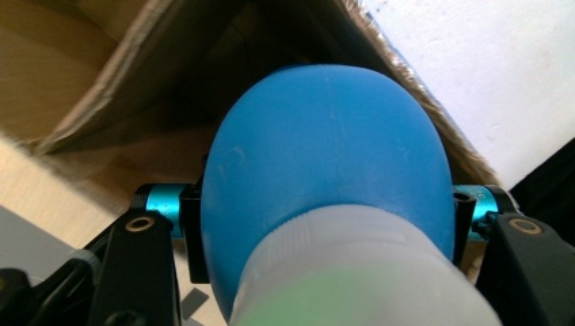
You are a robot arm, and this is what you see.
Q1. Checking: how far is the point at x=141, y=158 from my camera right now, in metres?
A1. 0.127

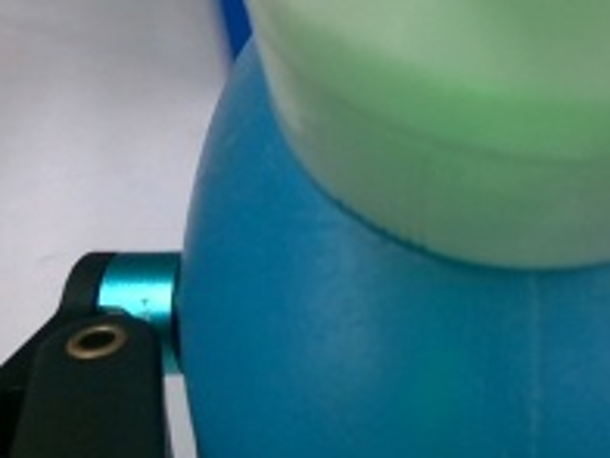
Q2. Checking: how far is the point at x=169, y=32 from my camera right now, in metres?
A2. 0.341

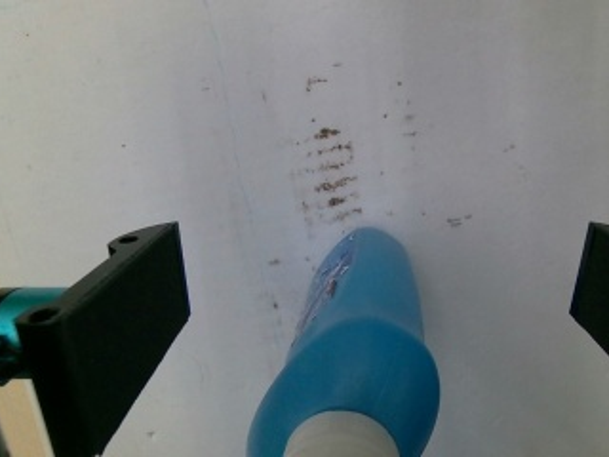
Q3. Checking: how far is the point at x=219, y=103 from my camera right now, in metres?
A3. 0.279

